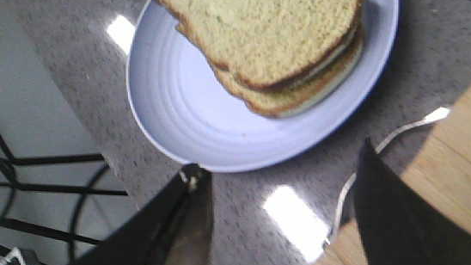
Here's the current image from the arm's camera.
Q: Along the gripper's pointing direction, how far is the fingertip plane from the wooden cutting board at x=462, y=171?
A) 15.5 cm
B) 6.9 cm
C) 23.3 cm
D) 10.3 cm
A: D)
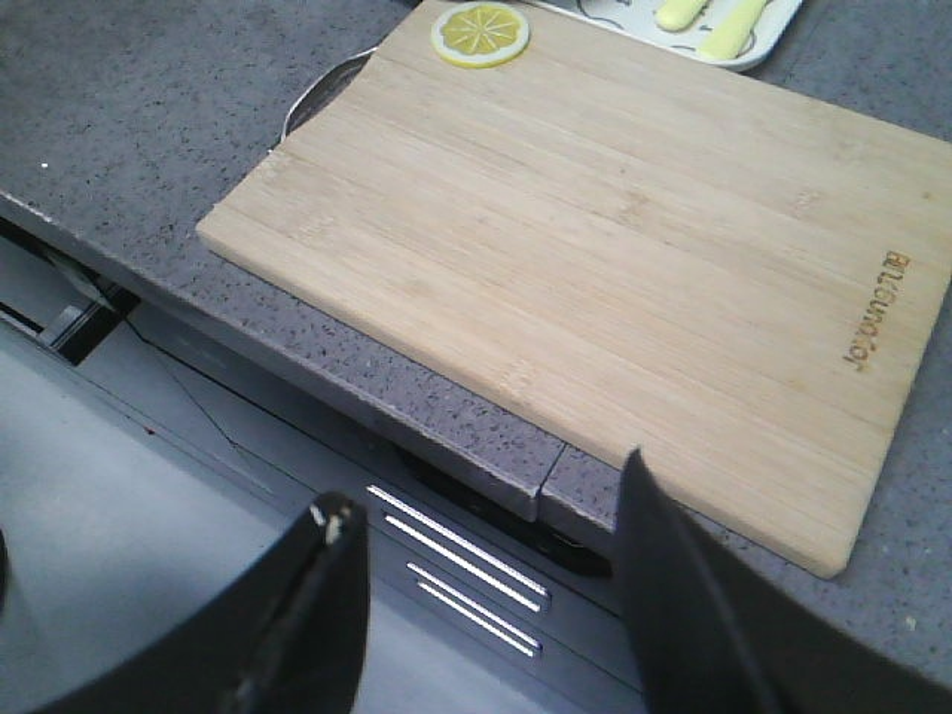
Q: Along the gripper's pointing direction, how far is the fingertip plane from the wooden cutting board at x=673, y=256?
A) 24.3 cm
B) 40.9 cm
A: A)
